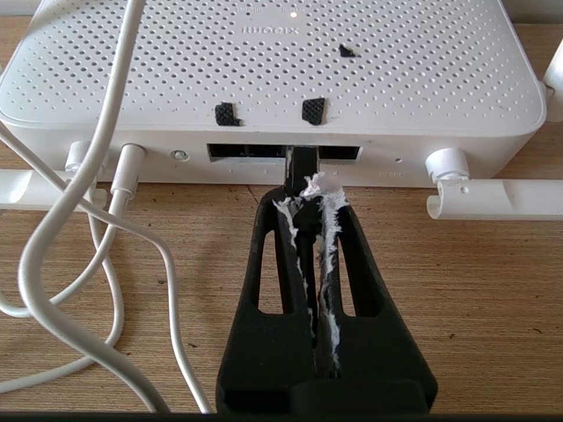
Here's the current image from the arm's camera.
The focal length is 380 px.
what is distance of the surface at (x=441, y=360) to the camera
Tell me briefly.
Estimated at 5 inches.
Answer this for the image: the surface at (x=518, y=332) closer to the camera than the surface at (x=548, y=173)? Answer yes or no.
yes
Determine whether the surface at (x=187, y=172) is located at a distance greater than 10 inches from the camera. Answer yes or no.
no
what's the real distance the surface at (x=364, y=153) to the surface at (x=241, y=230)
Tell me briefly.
approx 2 inches
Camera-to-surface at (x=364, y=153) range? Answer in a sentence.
It's 5 inches away.
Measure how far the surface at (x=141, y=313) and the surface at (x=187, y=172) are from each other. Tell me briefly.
Roughly 2 inches in a straight line.
